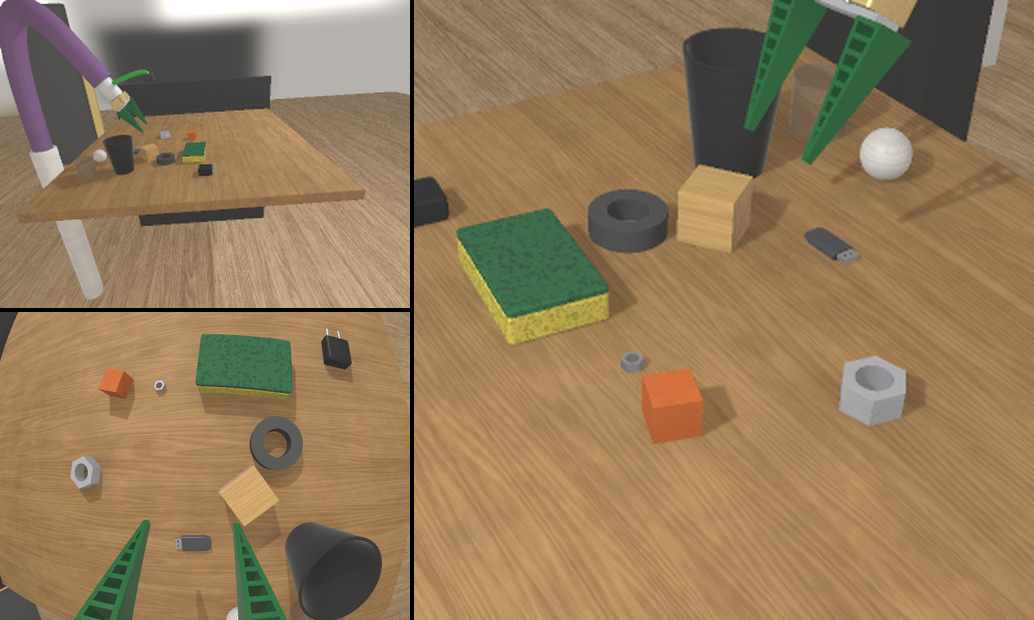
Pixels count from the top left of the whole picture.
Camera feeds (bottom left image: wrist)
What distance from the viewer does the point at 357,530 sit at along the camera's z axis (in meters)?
0.23

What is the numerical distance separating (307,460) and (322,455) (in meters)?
0.02

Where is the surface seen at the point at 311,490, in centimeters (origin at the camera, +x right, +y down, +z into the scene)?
(12.9, 2.9, 23.5)

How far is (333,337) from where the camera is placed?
0.690ft

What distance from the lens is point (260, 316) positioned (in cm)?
24.4

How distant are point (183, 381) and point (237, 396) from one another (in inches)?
2.76

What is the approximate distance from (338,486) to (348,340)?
0.720 ft

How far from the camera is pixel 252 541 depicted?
243 millimetres

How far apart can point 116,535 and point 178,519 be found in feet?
0.31

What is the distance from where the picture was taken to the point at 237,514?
204mm

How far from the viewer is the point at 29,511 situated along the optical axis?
28.9cm

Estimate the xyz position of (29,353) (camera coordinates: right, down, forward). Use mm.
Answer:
(-377, -242, 300)

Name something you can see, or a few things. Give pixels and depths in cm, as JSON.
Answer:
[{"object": "sponge", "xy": [245, 366], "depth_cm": 21.9}, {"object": "nut", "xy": [158, 384], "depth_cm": 25.7}, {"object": "cup", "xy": [333, 572], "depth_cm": 18.9}, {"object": "plug", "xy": [194, 543], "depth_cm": 24.5}, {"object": "cube", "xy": [248, 495], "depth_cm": 20.2}]

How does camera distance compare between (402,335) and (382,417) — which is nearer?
(382,417)

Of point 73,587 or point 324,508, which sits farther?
point 73,587

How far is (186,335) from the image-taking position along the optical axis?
25.7 cm

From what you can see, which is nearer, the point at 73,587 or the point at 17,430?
the point at 73,587

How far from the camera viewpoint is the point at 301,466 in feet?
0.78
